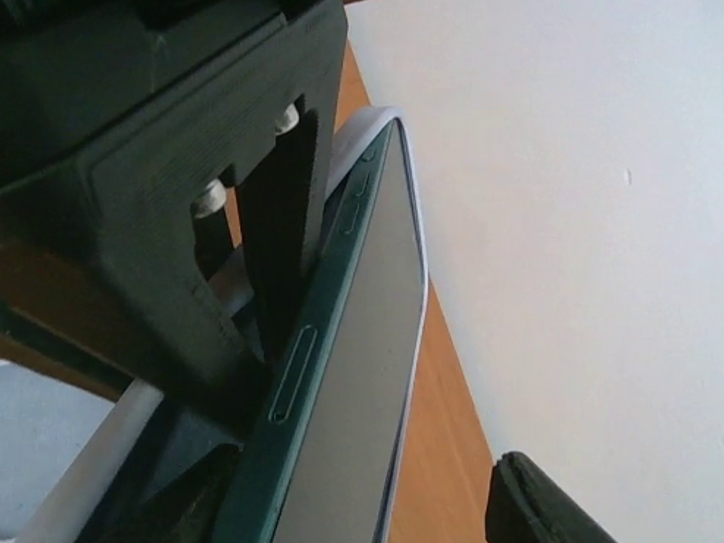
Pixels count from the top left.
Does the phone seen at (327, 485) sit beyond the 50 mm mark from the camera?
Answer:
yep
Length of the straight line joining point (702, 101) and the phone seen at (327, 485)? Use a full sentence.
Answer:
In the real scene, point (702, 101) and the phone seen at (327, 485) are separated by 424 mm, point to point.
Tell me how far into the scene point (287, 262) sits, measured from the camera. Use a full sentence.
Answer:
In this image, the depth of point (287, 262) is roughly 104 mm.
Which one is closer up, point (478, 435) or point (702, 101)? Use a full sentence.
Answer:
Between point (702, 101) and point (478, 435), the nearer to the camera turns out to be point (702, 101).
For this image, is the camera closer to point (226, 100) or not, when compared with point (40, 432)?
Answer:
yep
Say the depth of point (537, 180). Use a full sentence.
Answer:
Point (537, 180) sits 481 mm from the camera.
From where this photo was taken, how far away is point (301, 233)? Use a full sentence.
Answer:
The scene depth at point (301, 233) is 101 mm.
